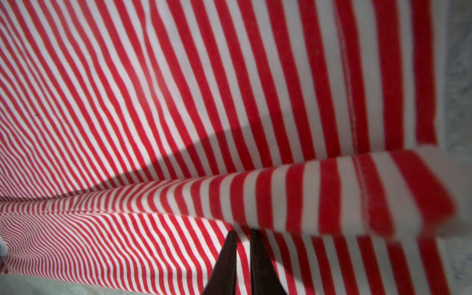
- Operator here: in the gripper camera, should I jog up or down to aim at the striped cloth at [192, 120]?
- Up.
- Which way to the striped cloth from the tool tip, left or right?
- Left.
- How deep is the striped cloth relative to the fingertips, in the gripper's pointing direction? In centimetres, please.
- 2.0 centimeters.
